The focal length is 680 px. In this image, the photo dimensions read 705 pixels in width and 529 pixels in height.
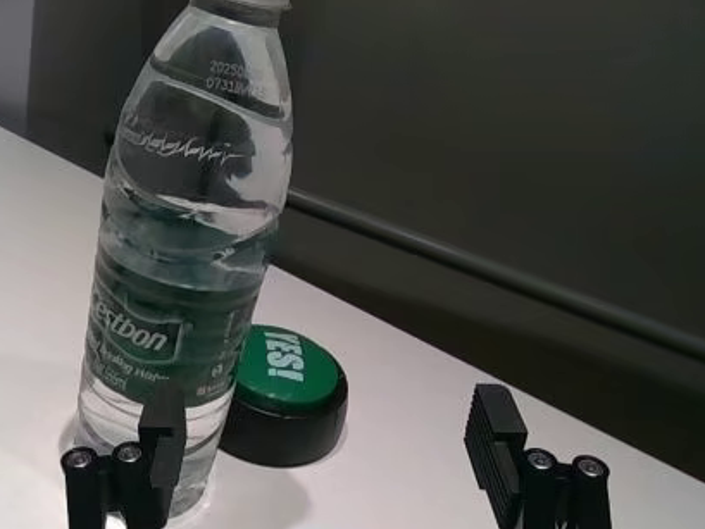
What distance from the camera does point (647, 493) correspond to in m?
0.42

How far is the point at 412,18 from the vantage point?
2.824 feet

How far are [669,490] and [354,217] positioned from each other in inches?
17.45

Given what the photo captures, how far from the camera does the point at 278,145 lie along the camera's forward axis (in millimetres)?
220

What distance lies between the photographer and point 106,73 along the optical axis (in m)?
0.74

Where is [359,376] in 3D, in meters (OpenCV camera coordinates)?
(0.004, 0.071, 0.430)

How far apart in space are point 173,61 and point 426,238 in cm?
58.6

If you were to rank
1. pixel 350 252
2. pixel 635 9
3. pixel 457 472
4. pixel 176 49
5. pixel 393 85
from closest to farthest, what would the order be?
1. pixel 176 49
2. pixel 457 472
3. pixel 635 9
4. pixel 393 85
5. pixel 350 252

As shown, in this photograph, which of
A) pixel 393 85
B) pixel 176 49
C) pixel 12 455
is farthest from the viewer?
pixel 393 85

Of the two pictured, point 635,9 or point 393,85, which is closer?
point 635,9

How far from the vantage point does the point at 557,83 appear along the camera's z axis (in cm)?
85.0

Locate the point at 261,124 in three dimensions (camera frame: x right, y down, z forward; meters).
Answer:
(-0.029, -0.043, 0.212)

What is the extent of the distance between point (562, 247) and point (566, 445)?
1.711 feet

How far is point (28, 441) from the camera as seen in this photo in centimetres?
29.2

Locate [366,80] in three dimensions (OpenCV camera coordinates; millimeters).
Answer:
(16, -237, 903)

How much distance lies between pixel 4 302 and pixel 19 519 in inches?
6.34

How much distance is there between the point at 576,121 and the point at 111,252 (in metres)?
0.74

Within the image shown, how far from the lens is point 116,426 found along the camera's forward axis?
0.25 meters

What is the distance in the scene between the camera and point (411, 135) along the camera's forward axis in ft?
3.00

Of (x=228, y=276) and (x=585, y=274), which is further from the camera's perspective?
(x=585, y=274)

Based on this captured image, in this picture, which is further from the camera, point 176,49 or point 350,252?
point 350,252

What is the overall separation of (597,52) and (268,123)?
2.336ft

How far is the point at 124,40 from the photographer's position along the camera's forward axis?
29.66 inches
